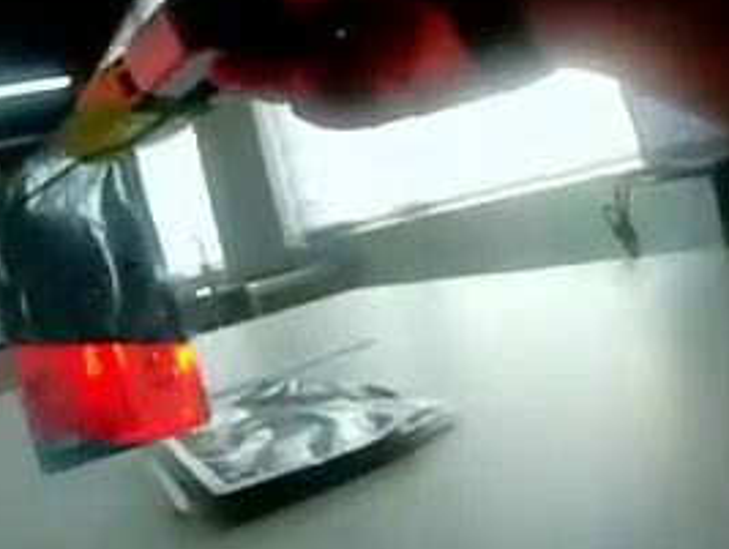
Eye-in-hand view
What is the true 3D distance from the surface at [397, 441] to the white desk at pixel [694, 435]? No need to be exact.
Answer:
Approx. 17 centimetres.
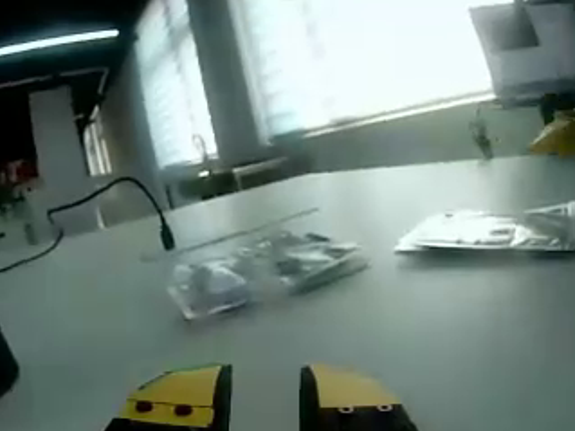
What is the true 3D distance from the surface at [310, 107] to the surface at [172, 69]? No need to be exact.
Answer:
Approx. 185 centimetres.
